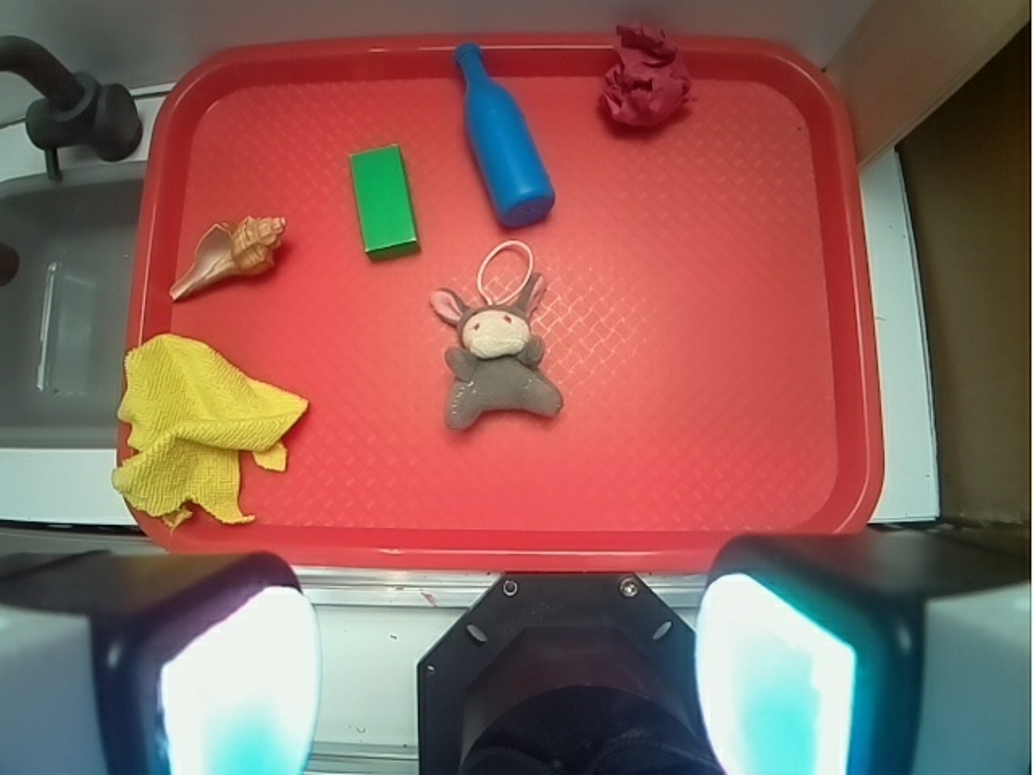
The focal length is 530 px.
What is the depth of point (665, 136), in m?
0.313
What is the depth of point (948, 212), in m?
0.289
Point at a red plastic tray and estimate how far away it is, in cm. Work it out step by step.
Pixel: (727, 404)
Edge pixels: (131, 303), (870, 303)
Size in the image = 870 − 131 = 739 px
Real size ≈ 42.4 cm
Distance from the camera = focal length × real size / size in the image = 530 × 42.4 / 739 = 30.4 cm
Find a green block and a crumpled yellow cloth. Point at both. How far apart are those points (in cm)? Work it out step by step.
Green block: pixel (383, 201), depth ≈ 29.8 cm
Crumpled yellow cloth: pixel (197, 423), depth ≈ 27.6 cm
Difference in the image plane ≈ 15.6 cm
Depth difference = 29.8 − 27.6 = 2.2 cm
Total distance = √(difference in the image plane² + depth difference²) = √(15.6² + 2.2²) = 15.8 cm
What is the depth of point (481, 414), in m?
0.286
